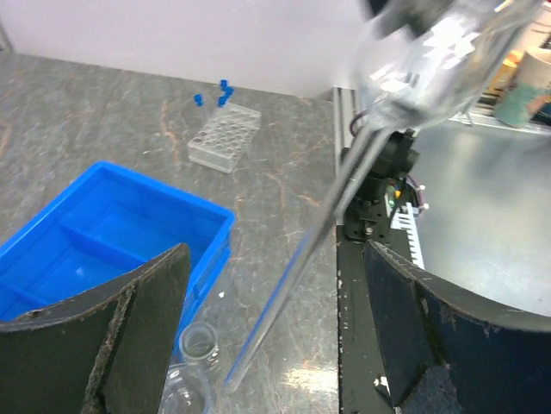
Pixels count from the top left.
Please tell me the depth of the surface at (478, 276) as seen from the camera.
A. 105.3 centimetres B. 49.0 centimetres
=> B
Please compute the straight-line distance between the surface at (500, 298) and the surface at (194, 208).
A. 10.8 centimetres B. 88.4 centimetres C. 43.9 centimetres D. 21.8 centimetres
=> C
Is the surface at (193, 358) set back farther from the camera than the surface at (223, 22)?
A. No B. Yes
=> A
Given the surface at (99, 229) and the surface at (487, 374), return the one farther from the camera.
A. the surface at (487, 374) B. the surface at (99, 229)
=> B
